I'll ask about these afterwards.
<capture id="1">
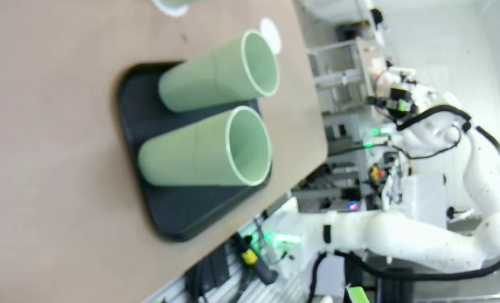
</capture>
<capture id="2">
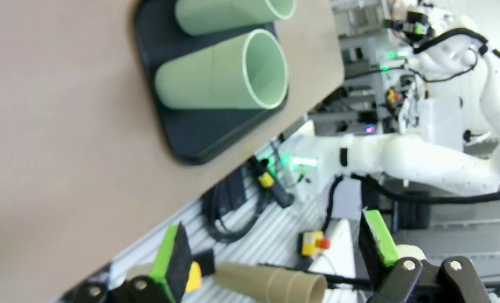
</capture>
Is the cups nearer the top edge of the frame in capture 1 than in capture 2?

no

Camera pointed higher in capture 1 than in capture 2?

yes

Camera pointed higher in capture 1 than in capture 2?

yes

